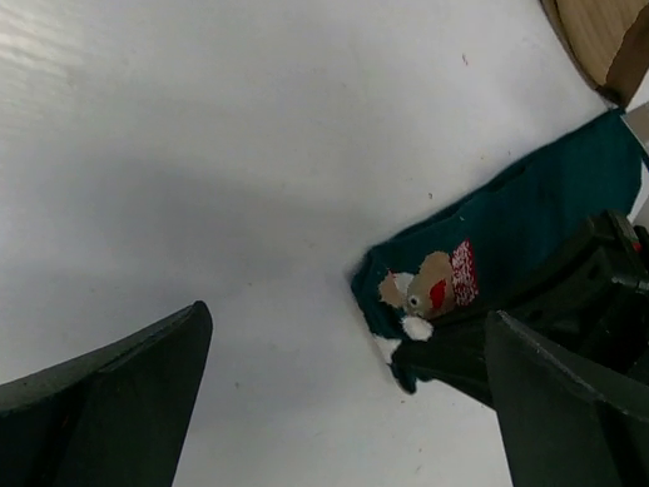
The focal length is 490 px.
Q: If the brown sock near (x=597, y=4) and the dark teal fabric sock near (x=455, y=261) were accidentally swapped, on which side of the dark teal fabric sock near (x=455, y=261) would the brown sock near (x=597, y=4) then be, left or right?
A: left
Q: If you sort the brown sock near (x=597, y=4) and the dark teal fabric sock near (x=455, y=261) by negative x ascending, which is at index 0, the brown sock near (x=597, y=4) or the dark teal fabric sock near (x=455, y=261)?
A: the brown sock
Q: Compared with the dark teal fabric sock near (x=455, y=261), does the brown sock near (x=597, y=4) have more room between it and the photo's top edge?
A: no
